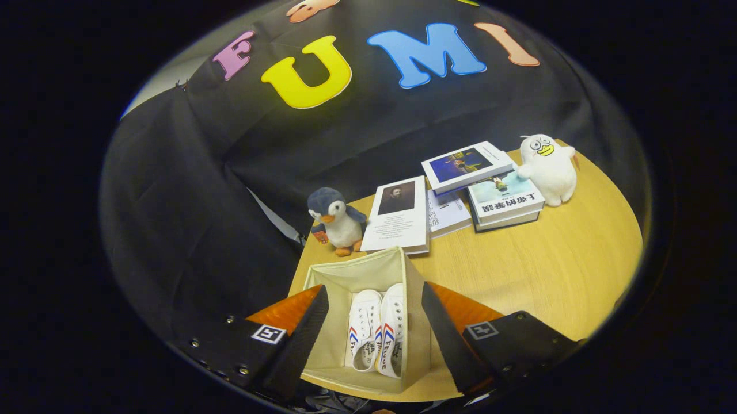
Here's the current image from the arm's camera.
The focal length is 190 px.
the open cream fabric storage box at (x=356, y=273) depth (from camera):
0.34 metres
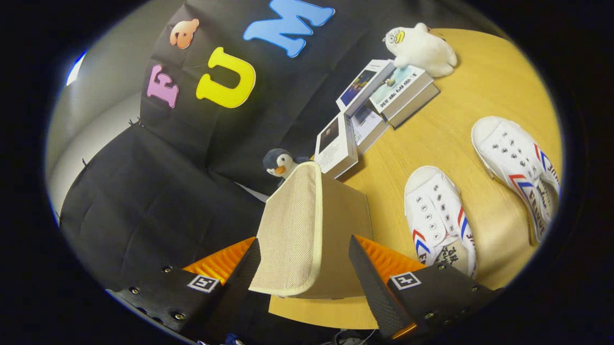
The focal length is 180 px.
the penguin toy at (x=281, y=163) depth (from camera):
0.60 metres
